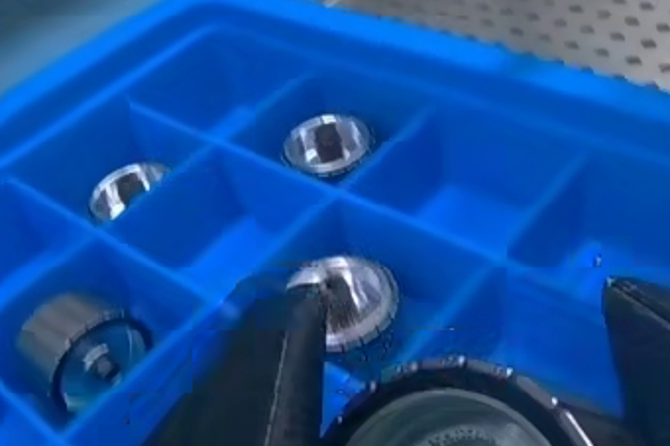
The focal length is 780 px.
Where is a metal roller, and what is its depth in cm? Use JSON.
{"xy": [81, 342], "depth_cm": 22.3}
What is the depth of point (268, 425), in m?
0.07
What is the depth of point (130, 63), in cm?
29.7
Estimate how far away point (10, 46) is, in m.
0.45
